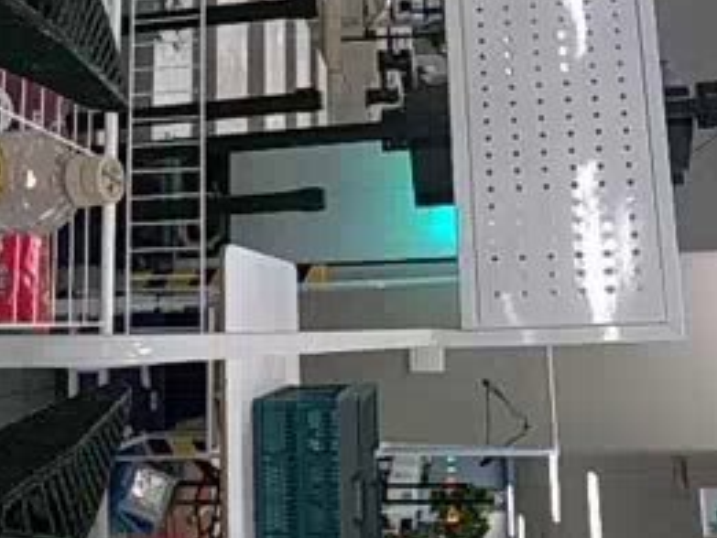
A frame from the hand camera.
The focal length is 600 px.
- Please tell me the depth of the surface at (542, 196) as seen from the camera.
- approx. 0.52 metres
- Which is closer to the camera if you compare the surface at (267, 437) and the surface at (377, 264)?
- the surface at (267, 437)
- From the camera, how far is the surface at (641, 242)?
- approx. 0.50 metres
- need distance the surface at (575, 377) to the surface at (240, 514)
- approx. 1.33 metres
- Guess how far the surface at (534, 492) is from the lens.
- approx. 2.84 metres
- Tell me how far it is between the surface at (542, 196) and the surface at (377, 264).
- approx. 1.76 metres
